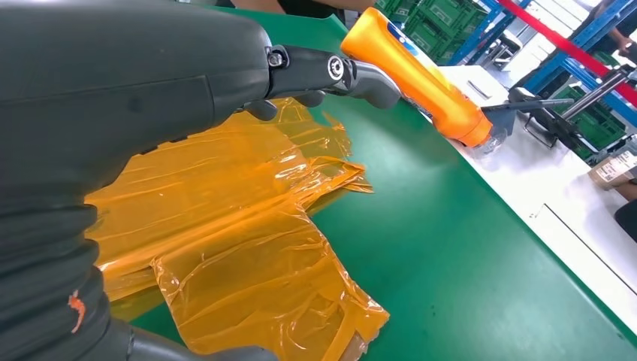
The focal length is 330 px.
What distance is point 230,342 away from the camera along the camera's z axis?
7.89 inches

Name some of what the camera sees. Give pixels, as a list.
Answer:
- yellow film (226,249)

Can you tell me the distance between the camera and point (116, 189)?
22.9 cm

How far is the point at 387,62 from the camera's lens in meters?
0.49
